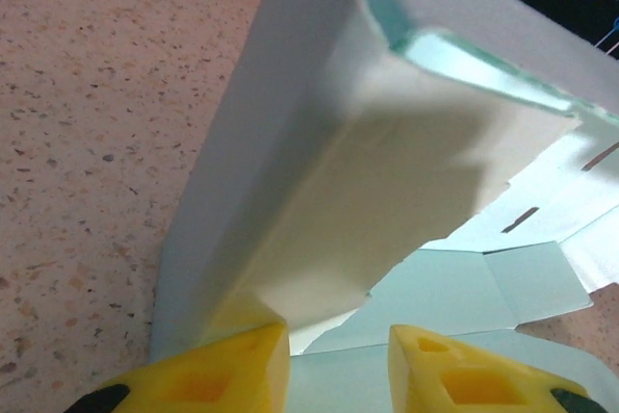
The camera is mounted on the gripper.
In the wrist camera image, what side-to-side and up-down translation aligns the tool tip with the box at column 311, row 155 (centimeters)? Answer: Left 0.4 cm, then up 5.3 cm.
